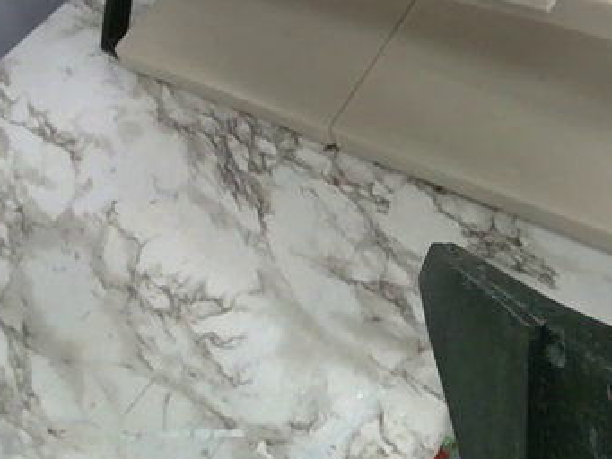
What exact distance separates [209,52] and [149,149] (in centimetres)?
9.6

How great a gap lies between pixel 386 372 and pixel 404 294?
0.053 meters

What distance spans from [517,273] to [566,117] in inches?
4.31

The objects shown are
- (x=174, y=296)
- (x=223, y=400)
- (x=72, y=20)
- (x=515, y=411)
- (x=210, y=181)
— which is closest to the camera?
(x=515, y=411)

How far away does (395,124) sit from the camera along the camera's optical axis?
565 millimetres

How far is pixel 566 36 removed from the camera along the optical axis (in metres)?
0.560

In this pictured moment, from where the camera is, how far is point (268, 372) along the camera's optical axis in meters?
0.530

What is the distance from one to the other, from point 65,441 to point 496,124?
37.1cm

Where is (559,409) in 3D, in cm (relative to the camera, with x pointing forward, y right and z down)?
(9.6, 2.9, 2.1)

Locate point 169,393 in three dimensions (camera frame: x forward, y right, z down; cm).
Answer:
(54.1, -9.5, 11.3)

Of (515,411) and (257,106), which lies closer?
(515,411)

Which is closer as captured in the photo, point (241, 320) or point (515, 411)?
point (515, 411)

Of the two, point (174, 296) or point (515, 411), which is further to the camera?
point (174, 296)

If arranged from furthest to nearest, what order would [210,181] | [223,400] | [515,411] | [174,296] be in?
[210,181] → [174,296] → [223,400] → [515,411]

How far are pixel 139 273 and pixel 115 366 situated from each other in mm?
73

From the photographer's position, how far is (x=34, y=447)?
54.7 cm

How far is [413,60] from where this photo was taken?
0.586 metres

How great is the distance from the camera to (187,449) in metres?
0.519

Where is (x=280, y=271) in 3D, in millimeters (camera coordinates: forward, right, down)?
(563, -19, 29)

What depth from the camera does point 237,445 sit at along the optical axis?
0.513 meters

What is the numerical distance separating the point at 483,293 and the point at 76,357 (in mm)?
501

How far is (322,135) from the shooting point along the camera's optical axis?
23.09 inches

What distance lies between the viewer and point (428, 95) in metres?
0.568
